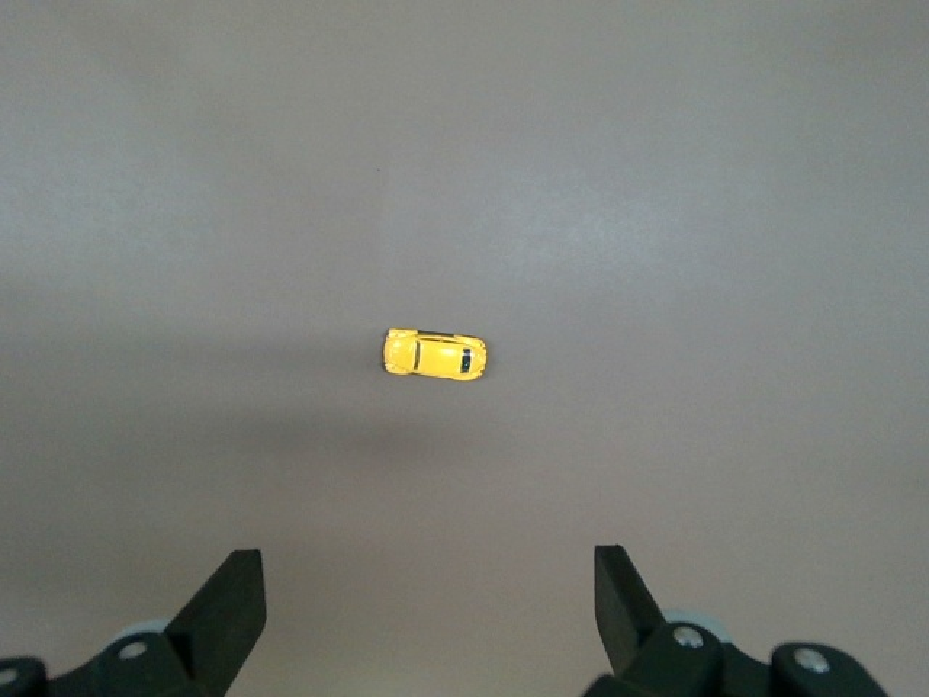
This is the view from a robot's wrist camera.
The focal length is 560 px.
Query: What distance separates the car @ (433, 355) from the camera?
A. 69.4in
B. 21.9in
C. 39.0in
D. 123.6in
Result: B.
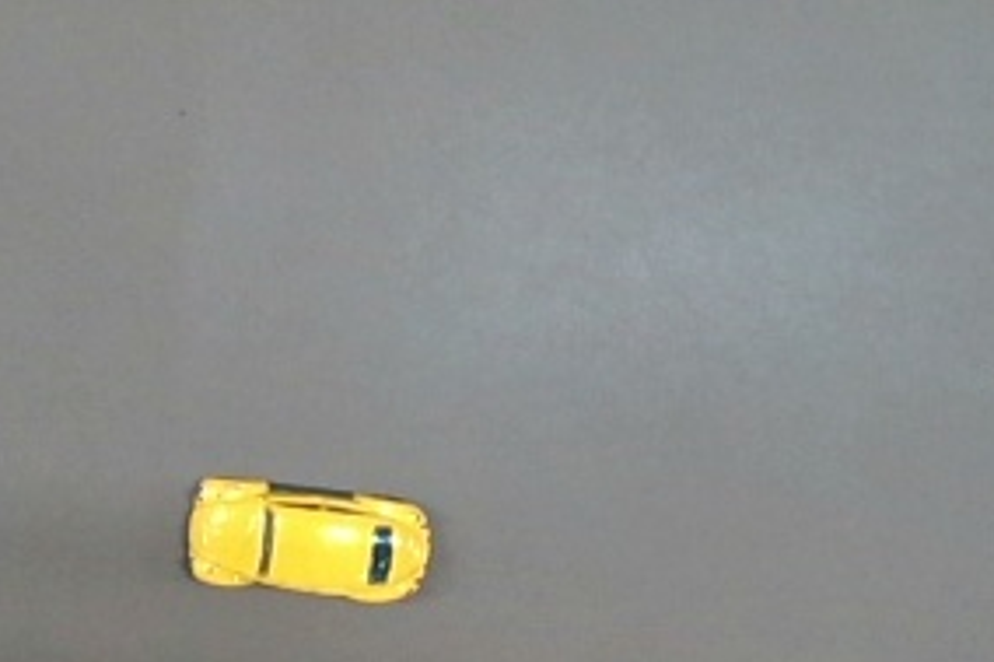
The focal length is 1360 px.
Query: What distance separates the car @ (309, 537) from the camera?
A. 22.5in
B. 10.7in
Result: A.
